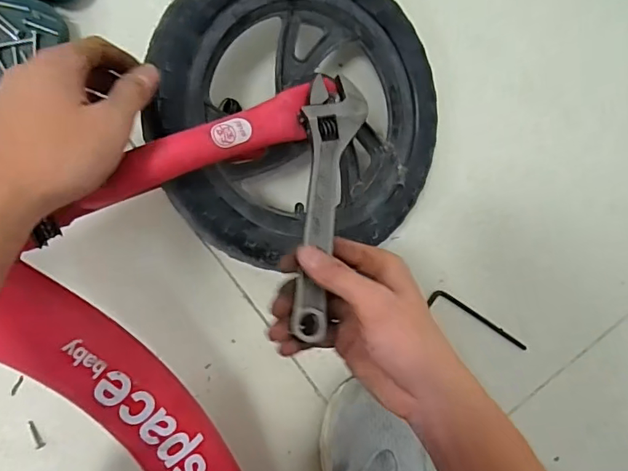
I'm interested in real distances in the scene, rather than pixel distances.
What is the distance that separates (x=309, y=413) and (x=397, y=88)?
1.075 feet

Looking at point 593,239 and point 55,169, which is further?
point 593,239

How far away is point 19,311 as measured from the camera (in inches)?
11.73

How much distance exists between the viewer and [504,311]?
0.520m

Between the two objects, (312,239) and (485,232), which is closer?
(312,239)

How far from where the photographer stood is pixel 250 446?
0.484 metres

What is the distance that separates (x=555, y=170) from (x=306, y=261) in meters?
0.344

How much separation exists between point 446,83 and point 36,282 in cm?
40.4

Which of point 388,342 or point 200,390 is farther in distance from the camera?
point 200,390

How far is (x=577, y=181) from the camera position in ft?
1.705

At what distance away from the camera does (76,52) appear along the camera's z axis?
269 mm

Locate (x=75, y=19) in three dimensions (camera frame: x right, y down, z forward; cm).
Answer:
(-21.6, -19.6, 43.6)

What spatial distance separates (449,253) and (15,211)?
0.397 m

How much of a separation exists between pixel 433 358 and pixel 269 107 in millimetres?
200

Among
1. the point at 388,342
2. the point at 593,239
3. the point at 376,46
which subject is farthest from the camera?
the point at 593,239

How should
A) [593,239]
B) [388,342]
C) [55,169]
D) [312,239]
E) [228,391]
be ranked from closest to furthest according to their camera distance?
[55,169], [388,342], [312,239], [228,391], [593,239]

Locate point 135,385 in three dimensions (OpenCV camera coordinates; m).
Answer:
(-0.126, 0.106, 0.344)

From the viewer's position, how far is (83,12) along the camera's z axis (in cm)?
43.7

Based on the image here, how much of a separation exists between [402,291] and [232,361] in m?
0.237

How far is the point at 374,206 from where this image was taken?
438mm

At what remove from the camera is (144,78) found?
11.88 inches

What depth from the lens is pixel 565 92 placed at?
0.508m

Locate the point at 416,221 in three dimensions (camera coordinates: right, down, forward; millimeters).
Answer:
(104, -14, 497)
